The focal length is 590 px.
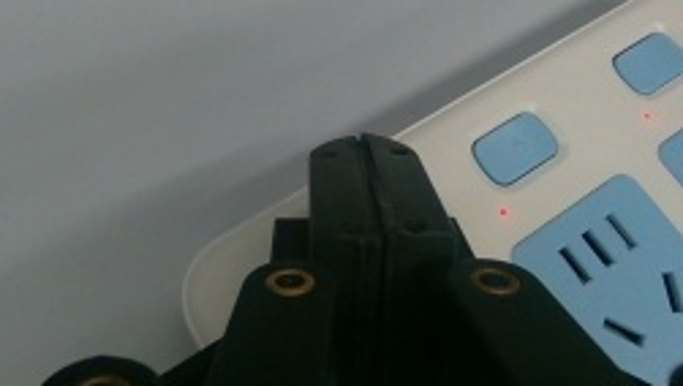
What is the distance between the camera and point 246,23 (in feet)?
0.527

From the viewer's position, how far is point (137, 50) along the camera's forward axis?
15.4 cm

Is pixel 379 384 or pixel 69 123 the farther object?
pixel 69 123

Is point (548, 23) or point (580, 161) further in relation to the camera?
point (548, 23)

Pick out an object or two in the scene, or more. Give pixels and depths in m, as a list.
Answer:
- blue switch [518,148]: 0.124 m

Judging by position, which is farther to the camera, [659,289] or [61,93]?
[61,93]

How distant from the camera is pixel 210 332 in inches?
4.06

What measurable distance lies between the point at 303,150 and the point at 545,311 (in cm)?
9.1

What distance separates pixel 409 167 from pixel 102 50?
10.0cm

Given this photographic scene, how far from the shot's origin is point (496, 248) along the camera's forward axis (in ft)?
0.381

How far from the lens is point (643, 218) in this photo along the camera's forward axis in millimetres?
123

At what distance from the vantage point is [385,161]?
95 millimetres

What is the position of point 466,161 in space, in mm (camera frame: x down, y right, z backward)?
(-7, 25, -122)

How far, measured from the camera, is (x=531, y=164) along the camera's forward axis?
0.124m

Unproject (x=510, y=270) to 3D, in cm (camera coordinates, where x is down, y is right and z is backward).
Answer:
(1.0, 2.2, -7.8)

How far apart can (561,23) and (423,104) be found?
0.052 metres

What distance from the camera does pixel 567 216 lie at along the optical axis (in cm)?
12.0
